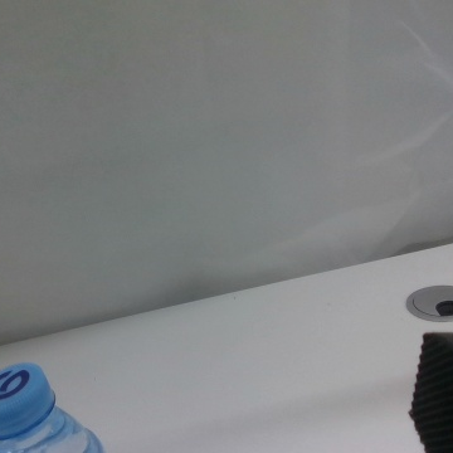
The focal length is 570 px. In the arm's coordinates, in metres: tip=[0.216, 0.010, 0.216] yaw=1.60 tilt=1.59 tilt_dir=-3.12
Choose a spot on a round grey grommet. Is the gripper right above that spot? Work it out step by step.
Round grey grommet: at (442, 302)
Where the gripper would land: below the image
Error right in the image ~ 0.191 m
Error up in the image ~ 0.336 m
Image right, in the arm's axes = (cos(yaw), sin(yaw)) = (cos(1.60), sin(1.60)) = (-0.029, 1.000)
Image up, in the arm's axes = (-sin(yaw), cos(yaw)) = (-1.000, -0.029)
Move = error right * image right + error up * image up = 0.191 * (-0.029, 1.000) + 0.336 * (-1.000, -0.029) = (-0.342, 0.181) m
New position = tip + move = (0.216, 0.010) + (-0.342, 0.181) = (-0.126, 0.191) m
Distance to move = sqrt((-0.342)**2 + 0.181**2) = 0.387 m
Lined up (within 0.02 m)? 0.387 >= 0.02, so no
